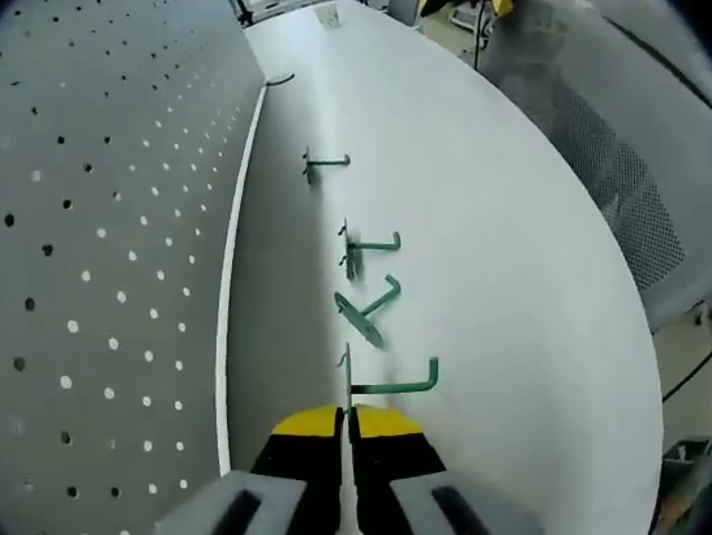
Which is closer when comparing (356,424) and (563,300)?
(356,424)

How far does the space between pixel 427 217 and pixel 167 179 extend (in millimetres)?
200

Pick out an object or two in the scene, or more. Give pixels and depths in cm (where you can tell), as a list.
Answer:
- upright pale grey pegboard (90, 245)
- smooth white table (506, 259): 18.3 cm
- green hook (390, 388)

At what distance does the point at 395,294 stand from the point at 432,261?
0.119 feet

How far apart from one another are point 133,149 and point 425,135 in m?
0.264

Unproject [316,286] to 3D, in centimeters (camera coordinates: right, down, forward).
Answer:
(-2.9, 1.4, 20.3)

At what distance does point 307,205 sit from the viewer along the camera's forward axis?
24.3 cm

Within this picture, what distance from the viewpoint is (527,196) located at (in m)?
0.205

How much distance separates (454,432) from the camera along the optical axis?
13.8 cm

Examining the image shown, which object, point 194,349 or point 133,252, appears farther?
point 194,349

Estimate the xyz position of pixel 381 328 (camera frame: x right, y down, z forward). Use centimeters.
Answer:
(1.7, 4.0, 17.9)

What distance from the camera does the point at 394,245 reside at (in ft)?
0.668

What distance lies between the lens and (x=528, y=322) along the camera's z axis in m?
0.159

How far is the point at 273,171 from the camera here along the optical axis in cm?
27.9

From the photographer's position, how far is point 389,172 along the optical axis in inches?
9.58

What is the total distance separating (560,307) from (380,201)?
0.549 ft

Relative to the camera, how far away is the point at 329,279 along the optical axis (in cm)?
20.3

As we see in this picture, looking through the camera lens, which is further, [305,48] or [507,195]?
[305,48]
